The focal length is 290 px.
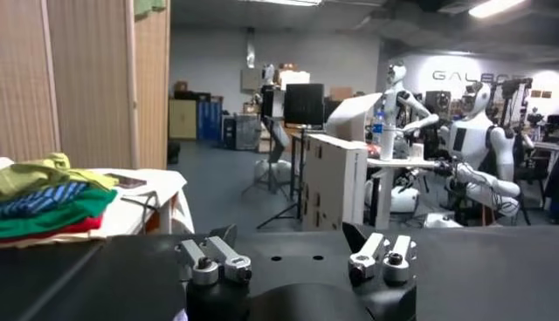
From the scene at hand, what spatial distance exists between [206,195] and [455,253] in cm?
304.8

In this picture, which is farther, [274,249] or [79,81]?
[79,81]

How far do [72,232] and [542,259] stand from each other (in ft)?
3.082

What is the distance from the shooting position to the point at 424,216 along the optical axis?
2995 mm

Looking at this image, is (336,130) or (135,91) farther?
(336,130)

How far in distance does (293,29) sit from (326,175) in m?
6.957

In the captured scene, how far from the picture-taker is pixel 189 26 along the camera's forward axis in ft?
25.001

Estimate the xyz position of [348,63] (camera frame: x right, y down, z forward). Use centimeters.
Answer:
(183.1, -263.0, 766.5)

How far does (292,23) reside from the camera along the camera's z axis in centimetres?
755.7

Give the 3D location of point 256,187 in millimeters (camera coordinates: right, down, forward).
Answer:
(-305, 334, 3769)

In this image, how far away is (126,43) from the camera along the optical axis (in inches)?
72.76

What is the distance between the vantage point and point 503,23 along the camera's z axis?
6.360 metres

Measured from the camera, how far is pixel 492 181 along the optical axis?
173.4 cm

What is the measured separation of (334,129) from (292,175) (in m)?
0.920

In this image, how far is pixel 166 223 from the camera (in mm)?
1133

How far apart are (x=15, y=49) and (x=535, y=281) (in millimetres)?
2535

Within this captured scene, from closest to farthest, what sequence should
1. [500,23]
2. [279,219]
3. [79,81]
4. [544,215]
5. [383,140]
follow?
1. [383,140]
2. [79,81]
3. [279,219]
4. [544,215]
5. [500,23]

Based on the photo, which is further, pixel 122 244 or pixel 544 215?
pixel 544 215

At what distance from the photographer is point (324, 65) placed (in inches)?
302.87

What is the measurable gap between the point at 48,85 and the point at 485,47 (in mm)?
8175

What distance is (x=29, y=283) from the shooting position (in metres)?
0.429

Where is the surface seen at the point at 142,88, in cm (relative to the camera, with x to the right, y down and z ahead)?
(-100.1, -53.4, 209.0)

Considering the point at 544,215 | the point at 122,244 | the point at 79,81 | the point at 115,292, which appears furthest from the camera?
the point at 544,215
